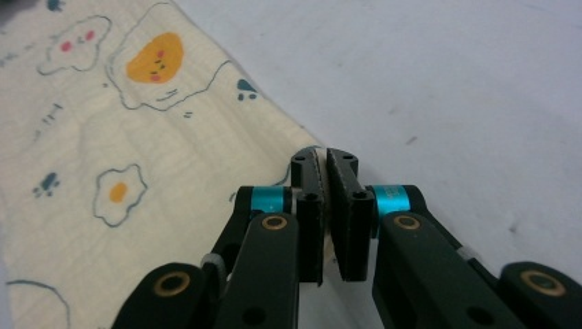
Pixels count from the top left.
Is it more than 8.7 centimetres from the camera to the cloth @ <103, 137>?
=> Yes
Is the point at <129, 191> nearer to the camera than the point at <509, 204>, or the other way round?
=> The point at <509, 204>
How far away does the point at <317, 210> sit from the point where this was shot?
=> 7.4 centimetres
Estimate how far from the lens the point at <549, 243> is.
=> 8.6 centimetres
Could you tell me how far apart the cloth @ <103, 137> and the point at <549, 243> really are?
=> 19.5 centimetres
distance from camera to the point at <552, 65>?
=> 10.7 centimetres
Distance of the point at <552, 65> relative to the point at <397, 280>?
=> 10.4 centimetres
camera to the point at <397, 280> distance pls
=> 6.2 centimetres
